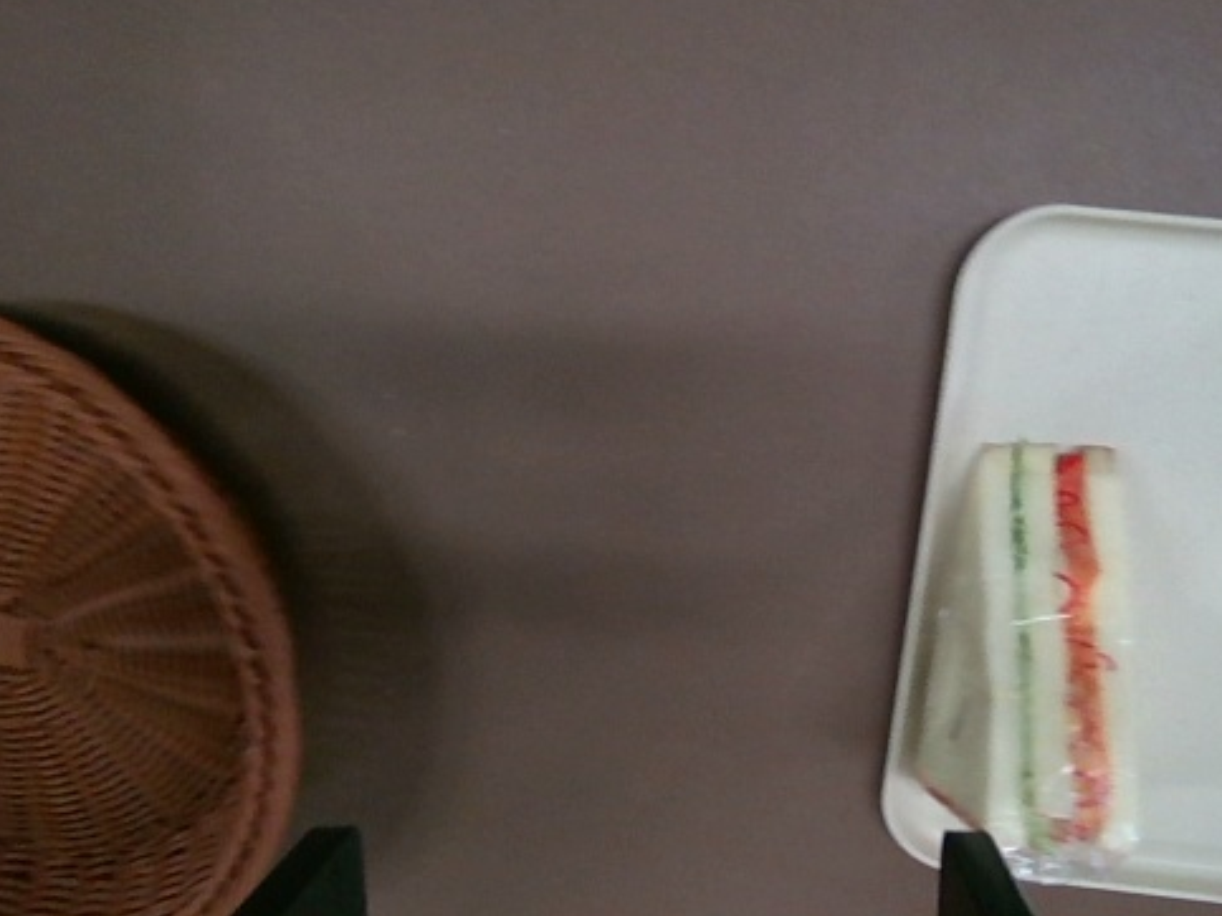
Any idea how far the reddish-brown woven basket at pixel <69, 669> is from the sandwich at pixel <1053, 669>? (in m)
Approx. 0.392m.
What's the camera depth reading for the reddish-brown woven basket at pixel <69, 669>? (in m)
Approx. 0.407m.
